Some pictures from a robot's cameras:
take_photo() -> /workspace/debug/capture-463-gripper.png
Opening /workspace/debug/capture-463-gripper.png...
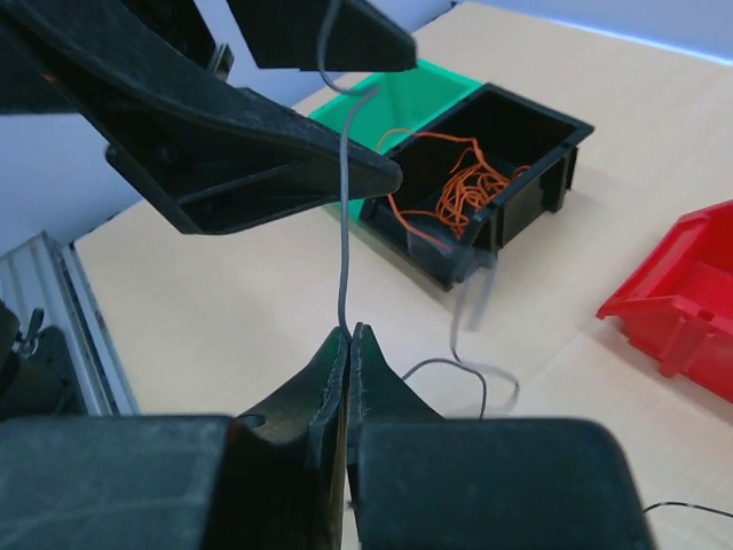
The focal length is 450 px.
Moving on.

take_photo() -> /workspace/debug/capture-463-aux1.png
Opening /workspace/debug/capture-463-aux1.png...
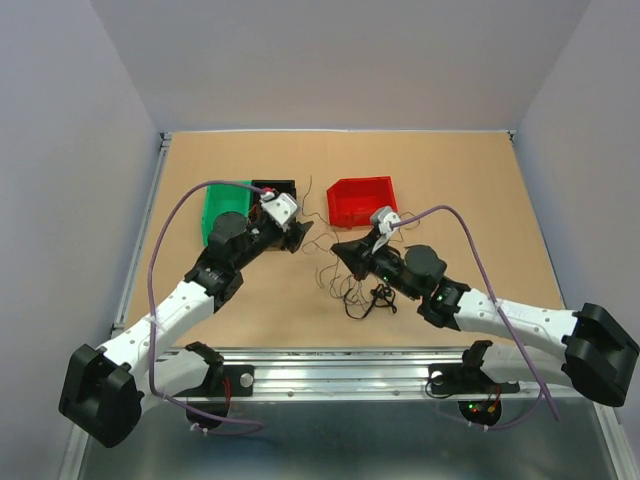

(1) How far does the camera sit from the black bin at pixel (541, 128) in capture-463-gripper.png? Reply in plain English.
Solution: Maybe 40.5 centimetres.
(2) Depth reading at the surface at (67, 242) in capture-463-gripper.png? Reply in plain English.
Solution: It's 61.4 centimetres away.
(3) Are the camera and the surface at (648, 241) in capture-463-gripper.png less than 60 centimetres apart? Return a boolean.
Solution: True
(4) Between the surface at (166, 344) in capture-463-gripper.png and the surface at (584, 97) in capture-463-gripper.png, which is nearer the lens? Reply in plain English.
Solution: The nearer one is the surface at (166, 344) in capture-463-gripper.png.
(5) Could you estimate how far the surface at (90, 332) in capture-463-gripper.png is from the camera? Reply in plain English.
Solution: Close to 47.3 centimetres.
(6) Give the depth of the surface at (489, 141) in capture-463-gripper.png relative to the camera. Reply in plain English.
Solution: Its depth is about 46.7 centimetres.
